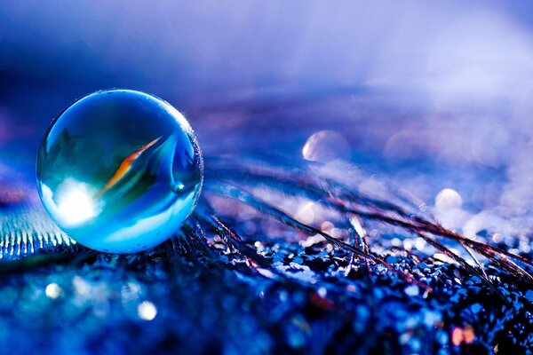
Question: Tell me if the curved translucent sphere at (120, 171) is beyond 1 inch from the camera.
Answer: yes

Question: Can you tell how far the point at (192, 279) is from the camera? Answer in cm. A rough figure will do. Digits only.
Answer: 7

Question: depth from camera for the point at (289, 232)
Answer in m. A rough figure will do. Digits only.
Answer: 0.09

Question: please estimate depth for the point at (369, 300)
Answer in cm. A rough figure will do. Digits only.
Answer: 7

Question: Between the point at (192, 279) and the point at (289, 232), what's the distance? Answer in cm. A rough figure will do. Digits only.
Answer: 2

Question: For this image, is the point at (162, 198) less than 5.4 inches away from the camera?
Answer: yes

